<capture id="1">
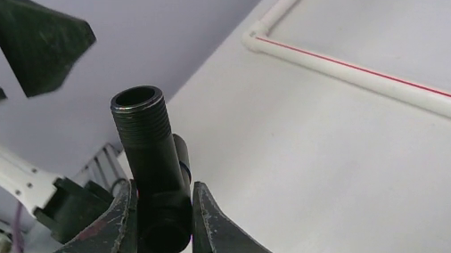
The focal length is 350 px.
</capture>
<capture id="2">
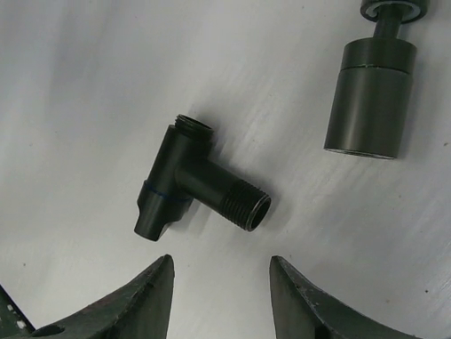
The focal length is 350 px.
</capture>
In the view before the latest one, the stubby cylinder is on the left.
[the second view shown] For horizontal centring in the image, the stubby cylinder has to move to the left.
